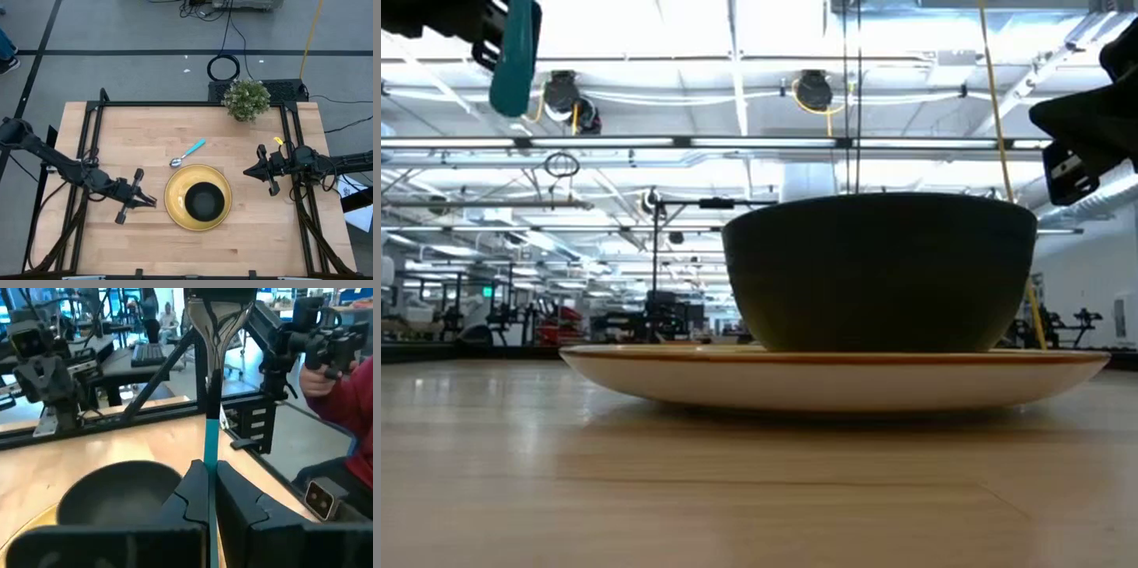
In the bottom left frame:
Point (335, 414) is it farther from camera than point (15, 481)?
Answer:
Yes.
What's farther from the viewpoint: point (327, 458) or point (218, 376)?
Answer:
Point (327, 458).
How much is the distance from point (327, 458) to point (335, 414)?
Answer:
Approximately 56.4 inches.
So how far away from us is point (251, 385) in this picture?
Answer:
Approximately 125.8 inches.
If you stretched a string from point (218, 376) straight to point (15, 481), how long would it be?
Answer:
Approximately 20.4 inches.
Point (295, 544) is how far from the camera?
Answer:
Approximately 1.5 inches.
